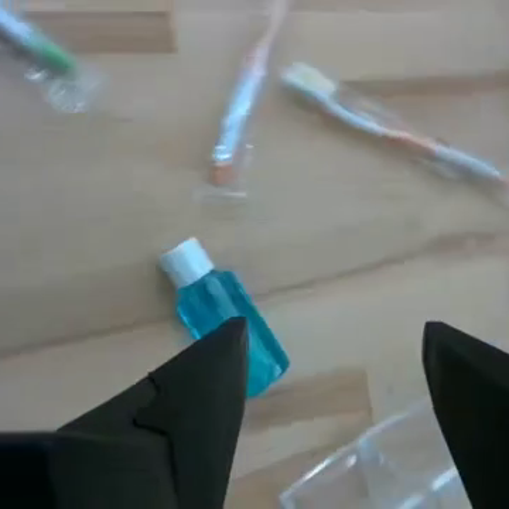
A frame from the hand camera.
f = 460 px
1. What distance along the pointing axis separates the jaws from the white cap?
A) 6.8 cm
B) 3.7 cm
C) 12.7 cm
C
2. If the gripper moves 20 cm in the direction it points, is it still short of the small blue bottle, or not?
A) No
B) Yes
A
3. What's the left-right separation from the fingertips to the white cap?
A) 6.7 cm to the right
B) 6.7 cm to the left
B
